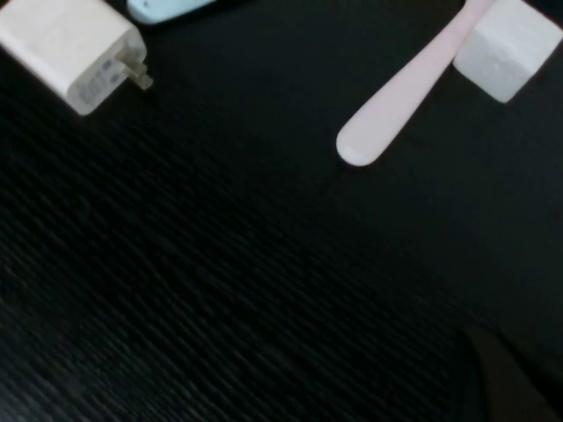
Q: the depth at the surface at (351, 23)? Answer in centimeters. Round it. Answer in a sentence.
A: The surface at (351, 23) is at a depth of 28 centimeters.
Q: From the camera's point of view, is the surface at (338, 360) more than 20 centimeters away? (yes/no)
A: yes
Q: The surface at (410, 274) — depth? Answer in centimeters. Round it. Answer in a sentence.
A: The estimated depth of the surface at (410, 274) from the camera is 25 centimeters.
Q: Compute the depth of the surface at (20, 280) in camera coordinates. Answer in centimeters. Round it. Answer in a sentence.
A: The estimated depth of the surface at (20, 280) from the camera is 24 centimeters.
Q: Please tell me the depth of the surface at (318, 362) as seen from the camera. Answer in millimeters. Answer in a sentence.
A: Measured from the camera, the surface at (318, 362) is 241 millimeters away.
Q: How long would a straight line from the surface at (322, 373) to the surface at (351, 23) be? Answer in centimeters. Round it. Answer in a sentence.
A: In the real scene, the surface at (322, 373) and the surface at (351, 23) are separated by 18 centimeters, point to point.
